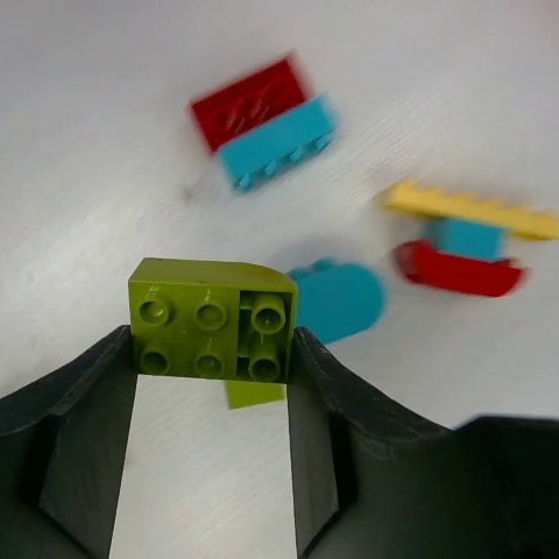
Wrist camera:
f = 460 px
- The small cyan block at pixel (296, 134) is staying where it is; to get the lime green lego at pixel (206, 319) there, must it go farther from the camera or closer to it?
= farther
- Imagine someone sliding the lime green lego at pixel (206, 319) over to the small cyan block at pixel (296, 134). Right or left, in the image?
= right
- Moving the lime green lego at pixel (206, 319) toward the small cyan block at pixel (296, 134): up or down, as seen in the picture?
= up
